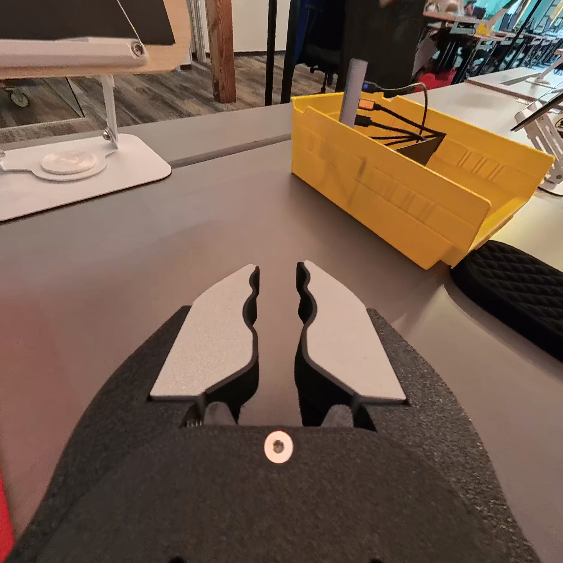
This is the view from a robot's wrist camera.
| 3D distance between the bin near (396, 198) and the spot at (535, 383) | 221 mm |
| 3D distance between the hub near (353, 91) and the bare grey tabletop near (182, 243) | 268 mm |
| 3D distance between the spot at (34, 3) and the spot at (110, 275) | 228 mm |
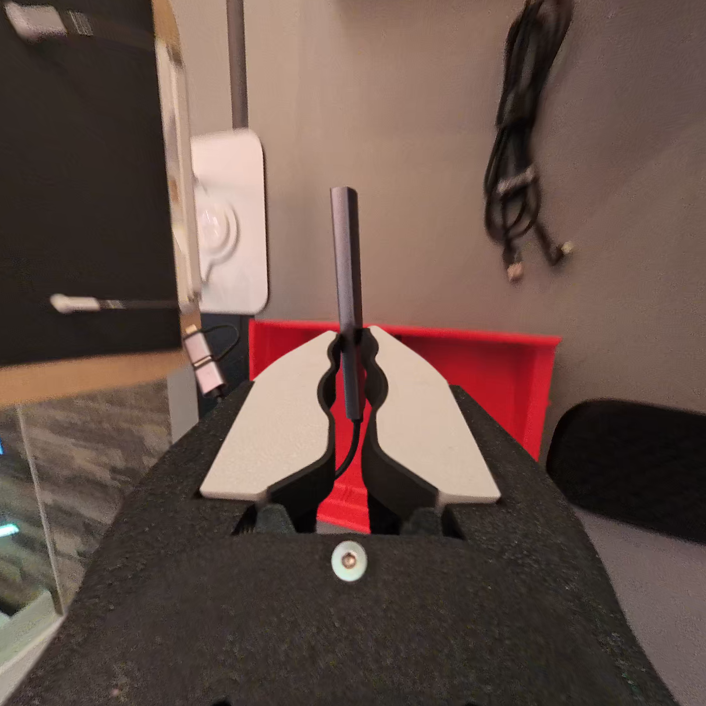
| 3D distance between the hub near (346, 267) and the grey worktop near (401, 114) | 300 mm |
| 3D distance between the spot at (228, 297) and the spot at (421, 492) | 428 mm |
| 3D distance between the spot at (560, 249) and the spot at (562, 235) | 23 mm |
